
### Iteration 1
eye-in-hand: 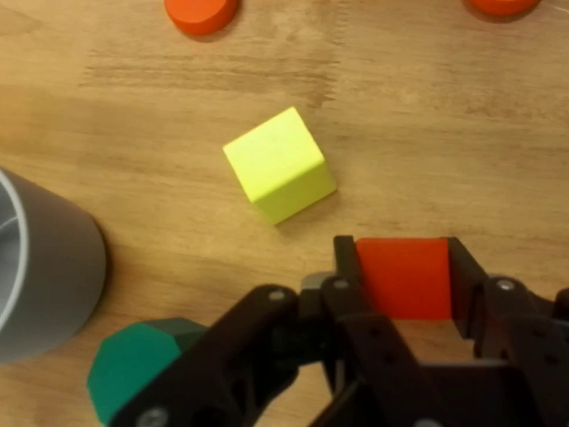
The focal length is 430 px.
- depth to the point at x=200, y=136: 216 mm.
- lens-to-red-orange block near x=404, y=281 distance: 152 mm.
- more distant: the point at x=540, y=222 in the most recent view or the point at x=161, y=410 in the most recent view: The point at x=540, y=222 in the most recent view.
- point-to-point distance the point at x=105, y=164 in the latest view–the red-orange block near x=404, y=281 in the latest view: 158 mm.

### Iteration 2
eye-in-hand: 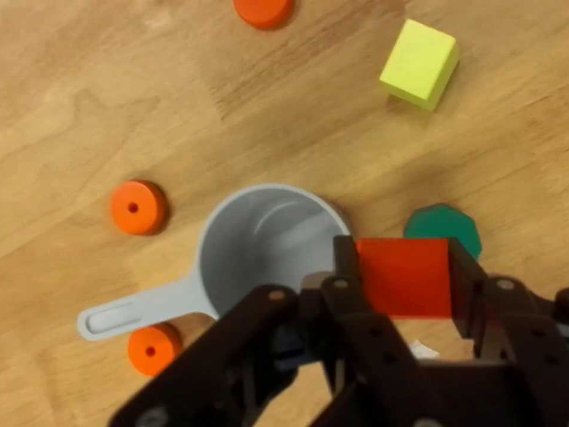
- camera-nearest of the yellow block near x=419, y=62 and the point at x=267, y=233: The yellow block near x=419, y=62.
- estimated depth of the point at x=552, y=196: 235 mm.
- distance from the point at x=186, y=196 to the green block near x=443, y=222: 168 mm.

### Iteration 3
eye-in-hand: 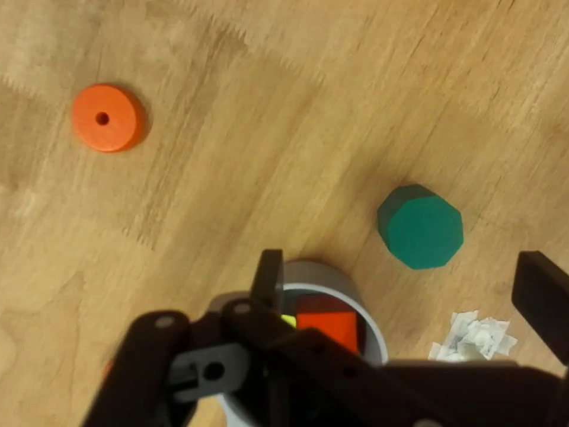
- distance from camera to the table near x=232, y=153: 251 mm.
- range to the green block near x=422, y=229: 210 mm.
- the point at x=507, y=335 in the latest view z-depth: 257 mm.
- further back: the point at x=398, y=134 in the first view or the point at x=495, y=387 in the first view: The point at x=398, y=134 in the first view.
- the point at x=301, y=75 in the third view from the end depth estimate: 211 mm.
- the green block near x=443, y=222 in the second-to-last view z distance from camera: 215 mm.
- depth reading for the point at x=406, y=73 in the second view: 225 mm.
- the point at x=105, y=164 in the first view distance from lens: 225 mm.
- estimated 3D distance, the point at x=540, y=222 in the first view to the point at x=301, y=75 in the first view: 126 mm.
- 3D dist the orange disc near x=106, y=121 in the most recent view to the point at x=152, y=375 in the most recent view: 193 mm.
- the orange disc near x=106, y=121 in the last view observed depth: 249 mm.
